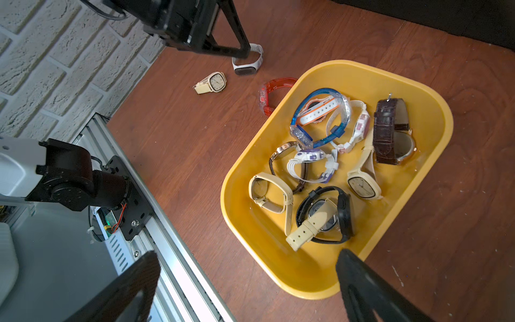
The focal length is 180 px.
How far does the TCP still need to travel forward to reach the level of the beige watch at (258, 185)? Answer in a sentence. Projected onto the approach axis, the distance from the fingertips to the beige watch at (258, 185) comes to 161mm.
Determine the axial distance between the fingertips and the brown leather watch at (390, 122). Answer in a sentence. Counting only the direction the gripper points, the brown leather watch at (390, 122) is ahead of the jaw tips by 123mm.
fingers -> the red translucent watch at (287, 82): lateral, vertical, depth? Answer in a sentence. For the tool tip to get to the red translucent watch at (287, 82), move it 61mm right, 59mm up and 274mm forward.
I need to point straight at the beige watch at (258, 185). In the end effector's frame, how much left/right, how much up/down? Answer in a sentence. To center the beige watch at (258, 185) on the tool axis, the gripper moves 10mm right and 64mm down.
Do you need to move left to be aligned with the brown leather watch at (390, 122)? No.
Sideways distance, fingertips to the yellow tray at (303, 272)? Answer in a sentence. The lateral offset of the yellow tray at (303, 272) from the gripper fingertips is 61mm right.
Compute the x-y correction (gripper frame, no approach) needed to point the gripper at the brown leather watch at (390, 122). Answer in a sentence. To line the gripper up with the brown leather watch at (390, 122) in its own frame, it should move 146mm right and 35mm up.
